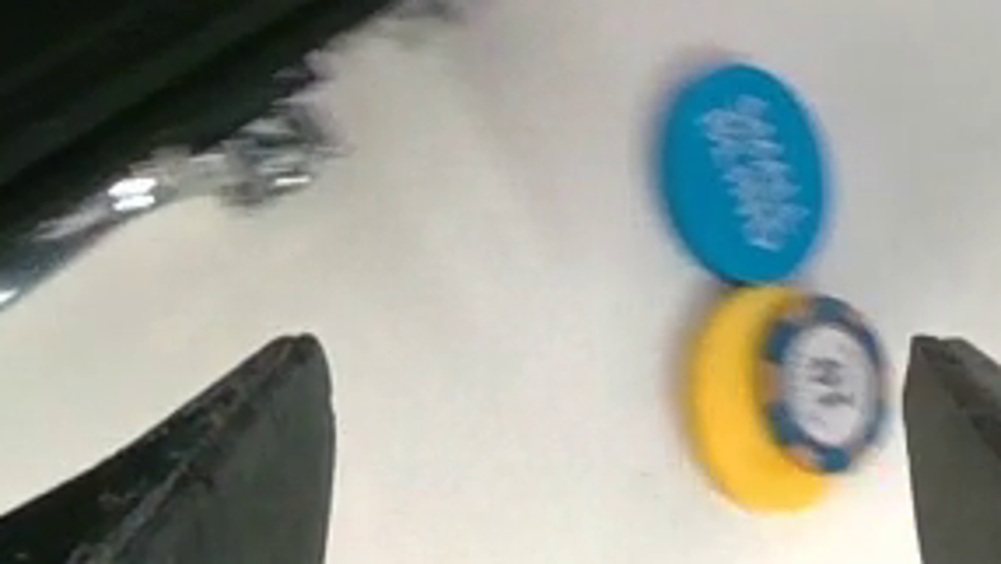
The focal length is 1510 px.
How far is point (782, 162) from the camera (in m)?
0.345
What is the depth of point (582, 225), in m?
0.312
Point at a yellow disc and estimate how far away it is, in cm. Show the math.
Position in the image: (743, 460)
Opposite edges: (730, 295), (770, 512)
Size in pixels = sqrt((770 - 730)^2 + (512 - 295)^2) = 221 px
Real size ≈ 4.8 cm
Distance = focal length * real size / size in pixels = 1510 * 4.8 / 221 = 32.8 cm
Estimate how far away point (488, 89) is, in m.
0.302
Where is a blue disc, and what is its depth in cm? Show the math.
Position in the image: (743, 180)
Opposite edges: (745, 64), (745, 282)
Size in pixels = 282 - 64 = 218 px
Real size ≈ 4.9 cm
Distance = focal length * real size / size in pixels = 1510 * 4.9 / 218 = 33.9 cm
